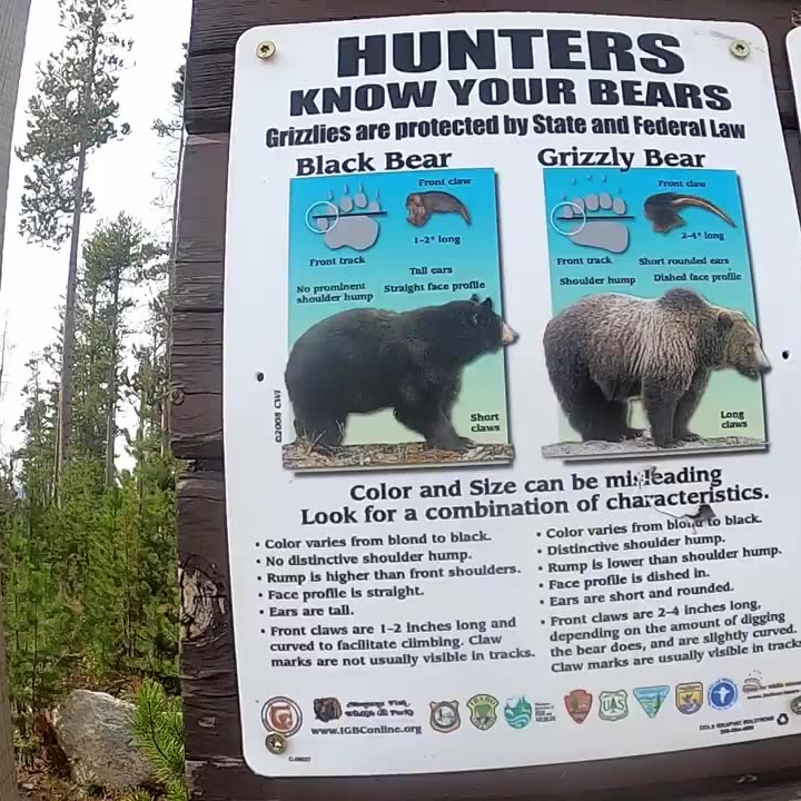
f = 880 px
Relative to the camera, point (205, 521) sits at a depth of 50.2cm.
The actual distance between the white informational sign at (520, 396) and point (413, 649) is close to 15.4cm.
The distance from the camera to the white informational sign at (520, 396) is 50.2cm.
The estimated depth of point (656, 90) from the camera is 54.6cm.
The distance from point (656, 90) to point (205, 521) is 37.4cm.
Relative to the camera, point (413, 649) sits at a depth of 49.7cm.
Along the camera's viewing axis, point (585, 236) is 51.5cm out.
